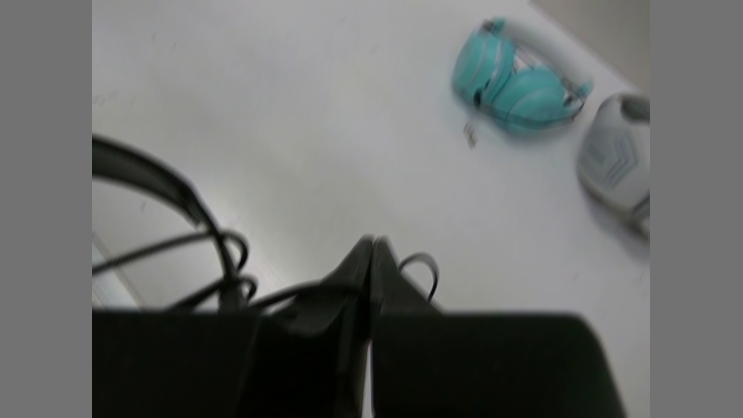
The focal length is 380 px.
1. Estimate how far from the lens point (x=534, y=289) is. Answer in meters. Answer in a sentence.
From the lens, point (x=534, y=289) is about 0.395 m away.
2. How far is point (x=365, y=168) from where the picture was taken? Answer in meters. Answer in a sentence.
In camera coordinates, point (x=365, y=168) has a depth of 0.421 m.
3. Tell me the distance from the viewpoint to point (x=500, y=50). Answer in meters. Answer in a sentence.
In this image, the depth of point (x=500, y=50) is roughly 0.432 m.
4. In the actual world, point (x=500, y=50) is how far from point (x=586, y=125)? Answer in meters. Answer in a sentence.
Point (x=500, y=50) and point (x=586, y=125) sit about 0.184 m from each other.
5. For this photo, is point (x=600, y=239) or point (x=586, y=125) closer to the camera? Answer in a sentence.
Measured from the camera, the closer of point (x=600, y=239) and point (x=586, y=125) is point (x=600, y=239).
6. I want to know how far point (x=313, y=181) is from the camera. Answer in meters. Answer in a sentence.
The z-distance from the camera to point (x=313, y=181) is 0.403 m.
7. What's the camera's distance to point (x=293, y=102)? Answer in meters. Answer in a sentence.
The distance from the camera to point (x=293, y=102) is 0.441 m.
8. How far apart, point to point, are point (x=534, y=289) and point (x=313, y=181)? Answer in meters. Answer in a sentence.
The 3D distance between point (x=534, y=289) and point (x=313, y=181) comes to 0.261 m.
